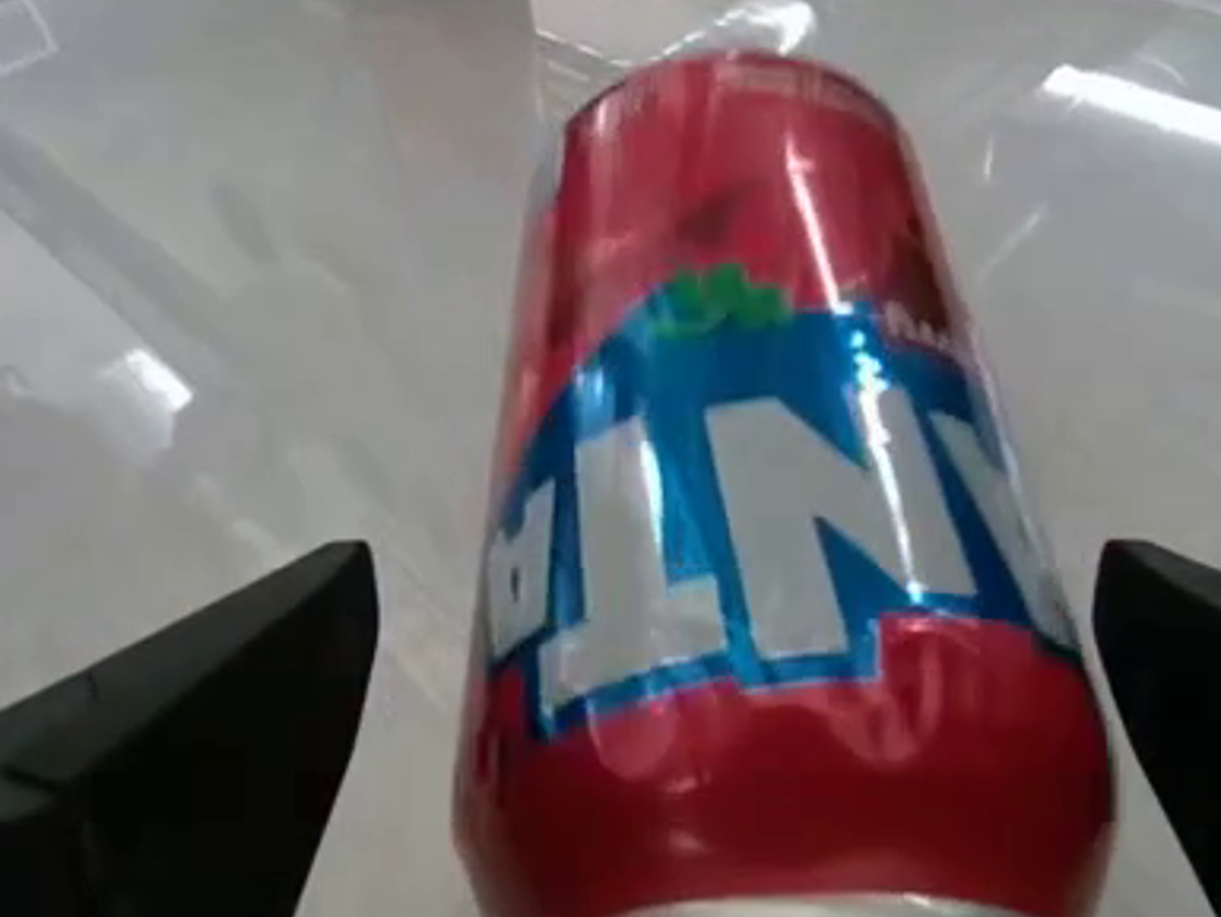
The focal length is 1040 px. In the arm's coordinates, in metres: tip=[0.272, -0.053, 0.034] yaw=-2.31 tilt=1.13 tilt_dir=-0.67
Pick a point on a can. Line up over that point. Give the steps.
Can: pixel (788, 798)
Spot straight below the gripper: (745, 605)
Gap right in the picture ≈ 0.002 m
Gap up in the picture ≈ -0.031 m
Picture right, in the arm's axes = (cos(yaw), sin(yaw)) = (cos(-2.31), sin(-2.31)) = (-0.674, -0.739)
Picture up, in the arm's axes = (-sin(yaw), cos(yaw)) = (0.739, -0.674)
Move = gap right × picture right + gap up × picture up = 0.002 × (-0.674, -0.739) + (-0.031) × (0.739, -0.674) = (-0.024, 0.019) m
Target = tip + move = (0.272, -0.053) + (-0.024, 0.019) = (0.248, -0.034) m
Length of the move = √((-0.024)² + 0.019²) = 0.031 m
Lined up before moving (within 0.02 m)? 0.031 ≥ 0.02, so no
